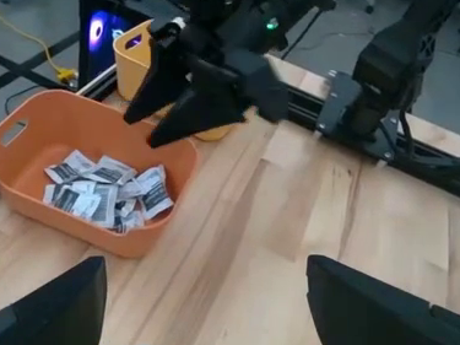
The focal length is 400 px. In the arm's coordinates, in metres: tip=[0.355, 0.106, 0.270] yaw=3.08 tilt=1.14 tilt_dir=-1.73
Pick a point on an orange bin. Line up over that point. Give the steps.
Orange bin: pixel (63, 123)
Going straight down, the gripper lands: below the picture
Error right in the picture ≈ -0.109 m
Error up in the picture ≈ 0.349 m
Picture right, in the arm's axes = (cos(yaw), sin(yaw)) = (cos(3.08), sin(3.08)) = (-0.998, 0.062)
Picture up, in the arm's axes = (-sin(yaw), cos(yaw)) = (-0.062, -0.998)
Move = error right × picture right + error up × picture up = -0.109 × (-0.998, 0.062) + 0.349 × (-0.062, -0.998) = (0.087, -0.355) m
New position = tip + move = (0.355, 0.106) + (0.087, -0.355) = (0.442, -0.249) m
Distance to move = √(0.087² + (-0.355)²) = 0.366 m
Lined up already (within 0.02 m)? 0.366 ≥ 0.02, so no
